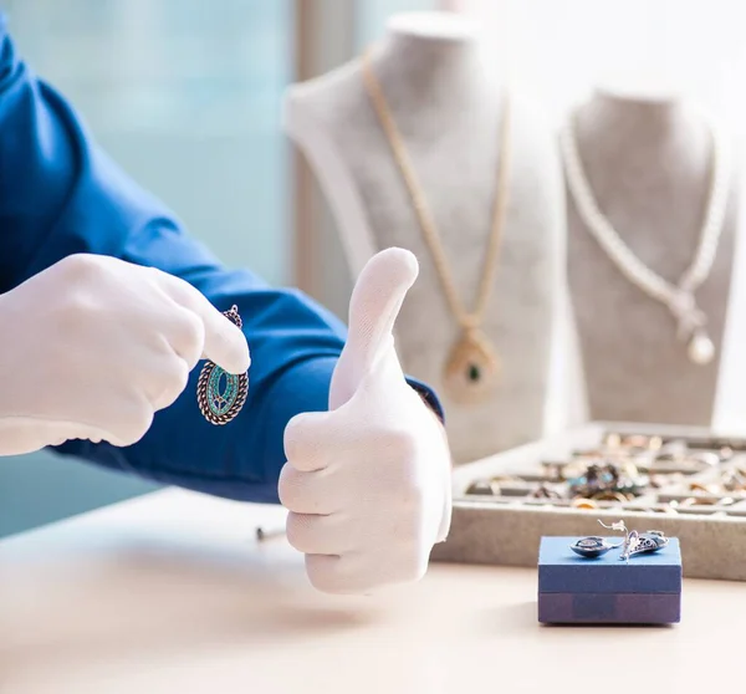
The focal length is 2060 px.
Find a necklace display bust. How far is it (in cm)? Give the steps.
Location: (460, 210)
Endpoints: (389, 24), (531, 438)
Apparent size = √((531 − 389)² + (438 − 24)²) = 438 px
Actual size ≈ 33.1 cm
Distance from the camera = focal length × actual size ÷ apparent size = 2060 × 33.1 ÷ 438 = 155.7 cm
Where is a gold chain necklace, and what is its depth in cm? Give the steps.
Location: (473, 340)
Endpoints: (368, 56), (488, 392)
Apparent size = √((488 − 368)² + (392 − 56)²) = 357 px
Actual size ≈ 26.5 cm
Distance from the camera = focal length × actual size ÷ apparent size = 2060 × 26.5 ÷ 357 = 152.9 cm
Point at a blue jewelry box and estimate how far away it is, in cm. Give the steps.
Location: (608, 585)
Endpoints: (538, 582), (680, 588)
Apparent size = √((680 − 538)² + (588 − 582)²) = 142 px
Actual size ≈ 7.2 cm
Distance from the camera = focal length × actual size ÷ apparent size = 2060 × 7.2 ÷ 142 = 104.5 cm
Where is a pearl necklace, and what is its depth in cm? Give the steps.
Location: (640, 270)
Endpoints: (571, 118), (713, 357)
Apparent size = √((713 − 571)² + (357 − 118)²) = 278 px
Actual size ≈ 21.6 cm
Distance from the camera = focal length × actual size ÷ apparent size = 2060 × 21.6 ÷ 278 = 160.1 cm
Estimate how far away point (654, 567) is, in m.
1.039
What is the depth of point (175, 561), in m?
1.193
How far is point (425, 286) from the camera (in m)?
1.528
